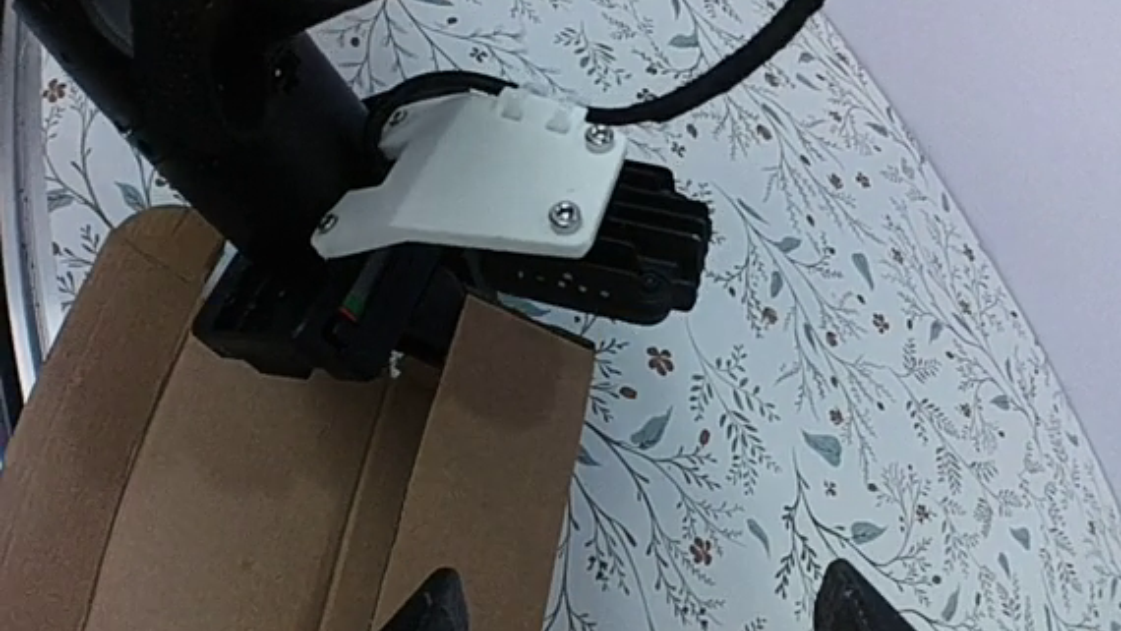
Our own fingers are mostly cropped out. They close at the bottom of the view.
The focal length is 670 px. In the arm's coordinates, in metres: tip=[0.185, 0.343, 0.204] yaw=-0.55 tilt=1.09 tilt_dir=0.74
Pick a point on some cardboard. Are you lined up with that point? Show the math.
Cardboard: at (217, 523)
Going straight down, the gripper lands at: (415, 619)
Offset right in the image ≈ -0.084 m
Offset up in the image ≈ 0.024 m
Image right, in the arm's axes = (cos(yaw), sin(yaw)) = (cos(-0.55), sin(-0.55)) = (0.853, -0.523)
Image up, in the arm's axes = (-sin(yaw), cos(yaw)) = (0.523, 0.853)
Move = offset right × image right + offset up × image up = -0.084 × (0.853, -0.523) + 0.024 × (0.523, 0.853) = (-0.059, 0.064) m
New position = tip + move = (0.185, 0.343) + (-0.059, 0.064) = (0.126, 0.407) m
Distance to move = √((-0.059)² + 0.064²) = 0.087 m
Lined up (within 0.02 m)? 0.087 ≥ 0.02, so no
